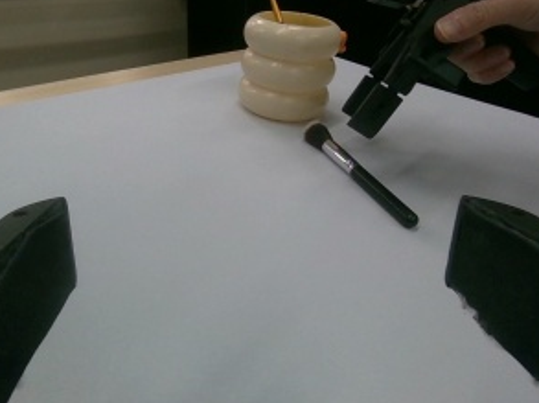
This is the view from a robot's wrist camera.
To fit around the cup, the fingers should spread 9.6 centimetres.
